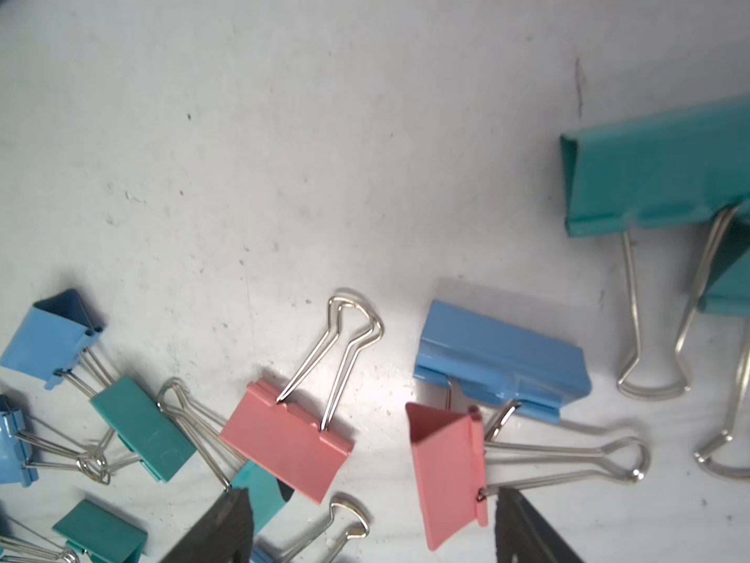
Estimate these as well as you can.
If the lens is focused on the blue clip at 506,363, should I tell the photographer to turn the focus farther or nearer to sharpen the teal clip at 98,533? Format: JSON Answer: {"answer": "farther"}
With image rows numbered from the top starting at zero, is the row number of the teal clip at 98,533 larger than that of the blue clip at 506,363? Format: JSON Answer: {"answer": "yes"}
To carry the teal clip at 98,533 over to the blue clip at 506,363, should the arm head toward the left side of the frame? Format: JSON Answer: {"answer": "no"}
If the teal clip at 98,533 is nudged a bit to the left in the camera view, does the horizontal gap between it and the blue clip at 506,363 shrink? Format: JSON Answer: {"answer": "no"}
